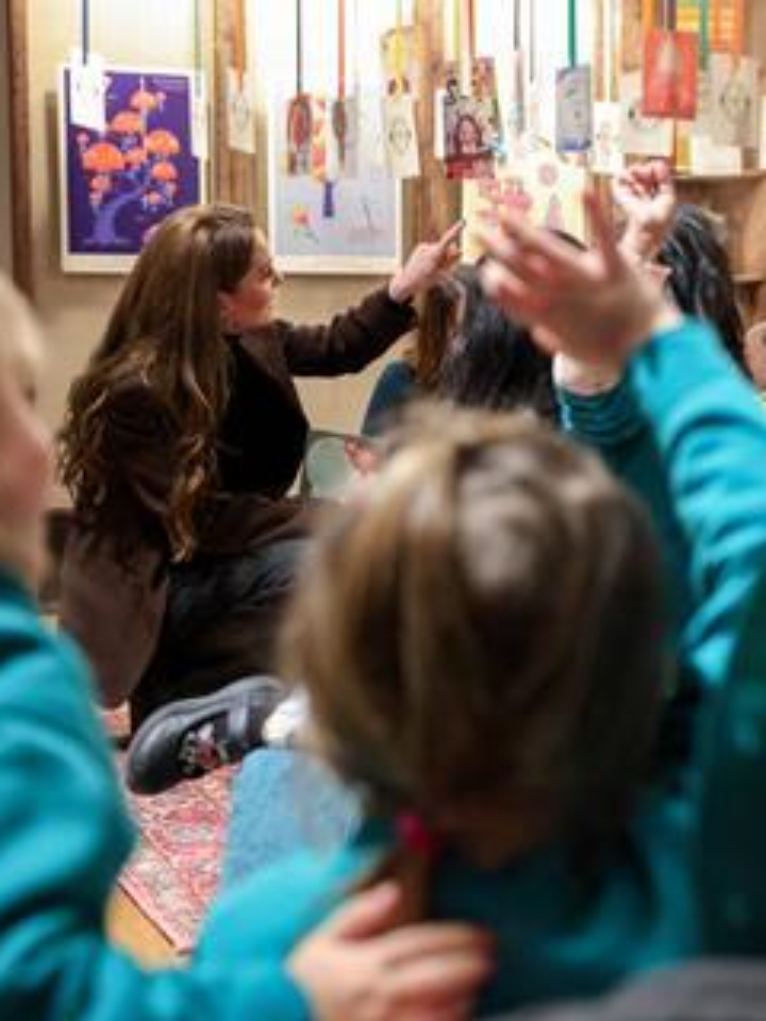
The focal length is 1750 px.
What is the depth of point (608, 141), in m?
3.160
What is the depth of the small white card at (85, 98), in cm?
400.8
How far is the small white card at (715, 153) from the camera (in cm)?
331.4
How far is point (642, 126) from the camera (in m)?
3.099
